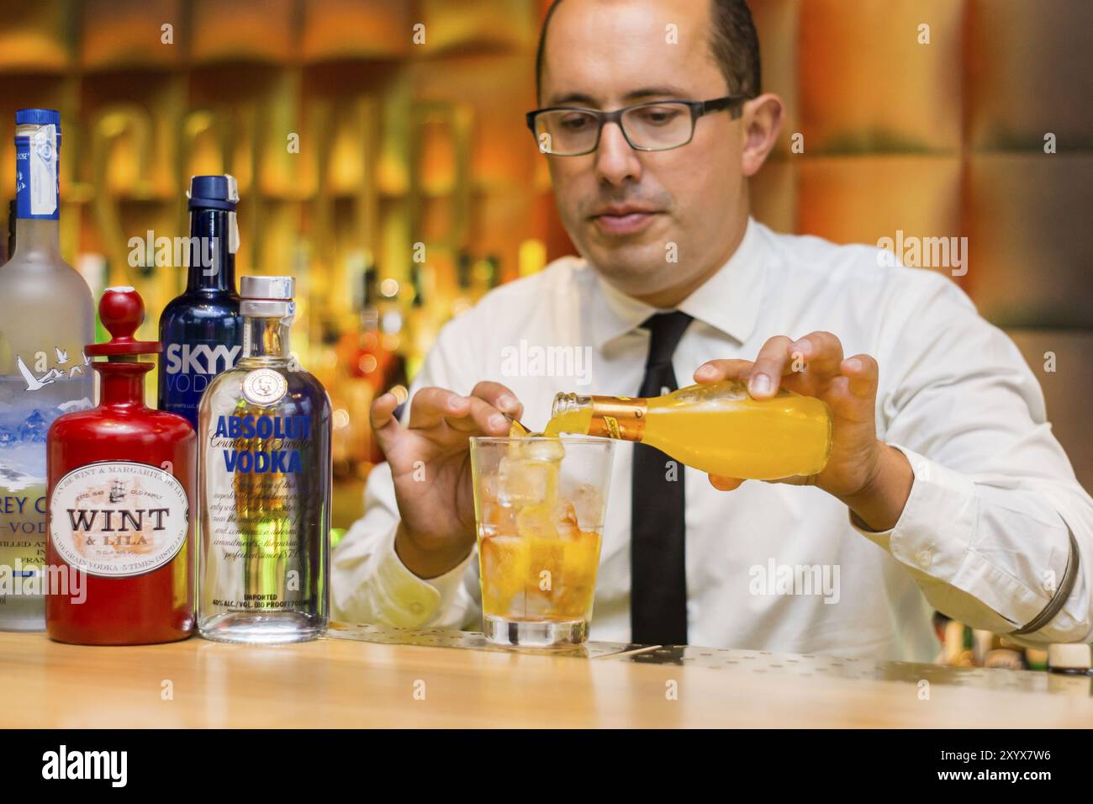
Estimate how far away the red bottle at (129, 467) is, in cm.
96.5
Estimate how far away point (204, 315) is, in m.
1.068
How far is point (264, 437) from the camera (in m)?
0.982
